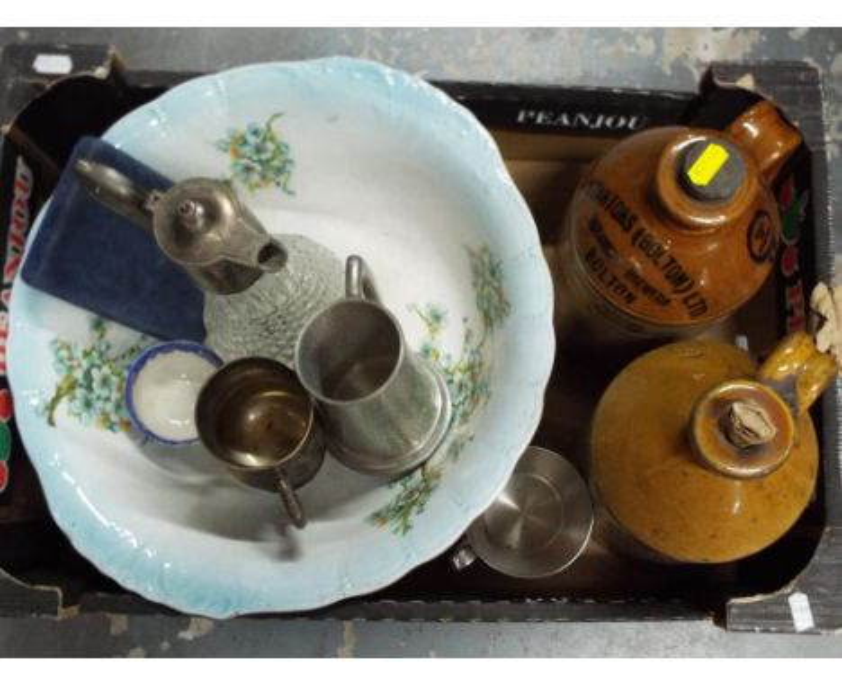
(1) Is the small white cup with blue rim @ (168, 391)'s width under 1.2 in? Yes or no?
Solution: No
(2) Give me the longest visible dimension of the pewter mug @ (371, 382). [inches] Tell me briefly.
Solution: I make the pewter mug @ (371, 382) about 5.2 in.
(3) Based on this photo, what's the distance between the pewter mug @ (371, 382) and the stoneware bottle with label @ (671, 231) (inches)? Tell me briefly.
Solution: 8.9 in or so.
